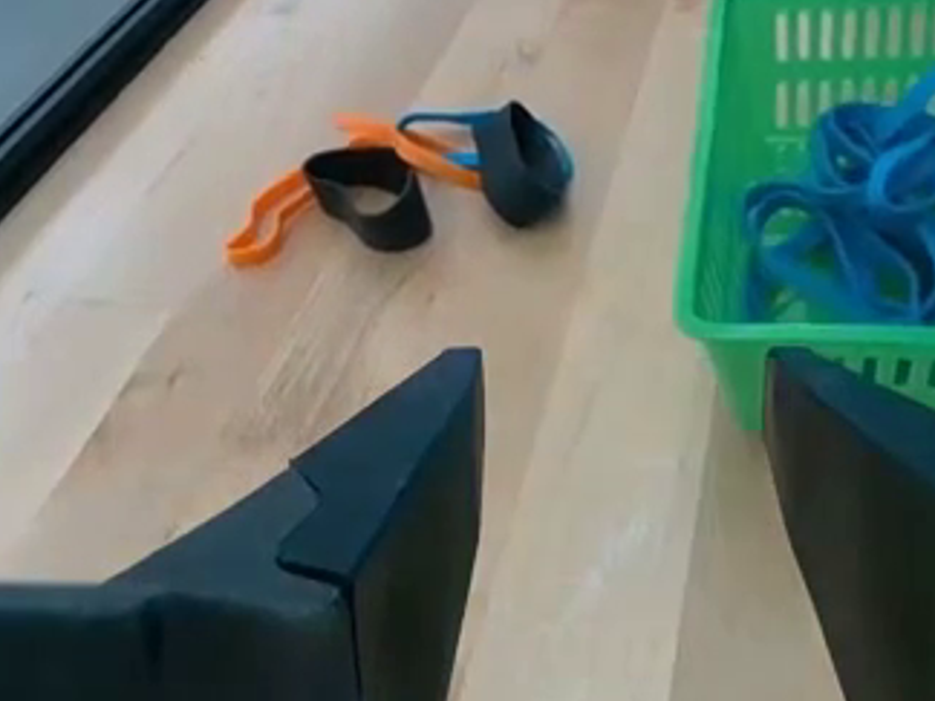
the green basket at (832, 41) left-right offset relative to the gripper (meters; use signs: + is right): 0.081
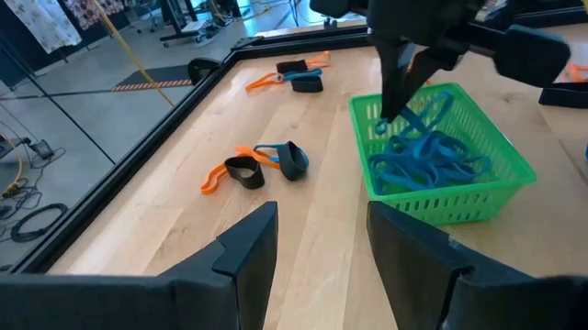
the green basket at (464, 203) left-right offset relative to the gripper (meters; positive means right): 0.114
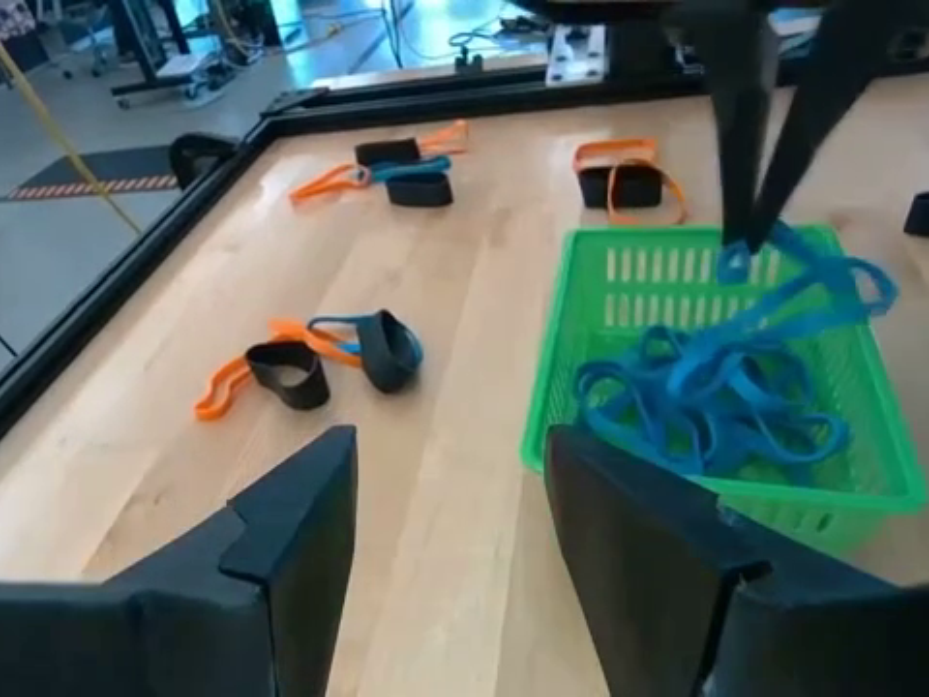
the green basket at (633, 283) left-right offset relative to the gripper (meters; count right as positive): 0.105
